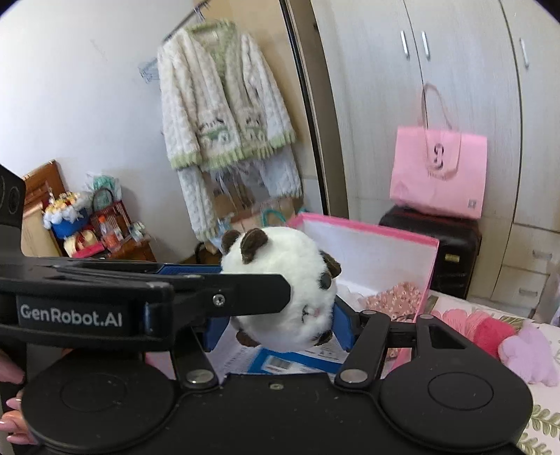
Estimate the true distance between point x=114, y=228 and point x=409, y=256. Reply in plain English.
My estimate is 1262 millimeters.
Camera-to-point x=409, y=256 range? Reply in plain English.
297 millimeters from the camera.
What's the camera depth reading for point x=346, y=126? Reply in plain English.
907 millimeters from the camera.
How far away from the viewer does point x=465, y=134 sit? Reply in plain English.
587 millimeters.
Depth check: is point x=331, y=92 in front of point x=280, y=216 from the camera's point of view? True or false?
true
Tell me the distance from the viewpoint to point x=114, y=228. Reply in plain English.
Roughly 1109 millimeters.
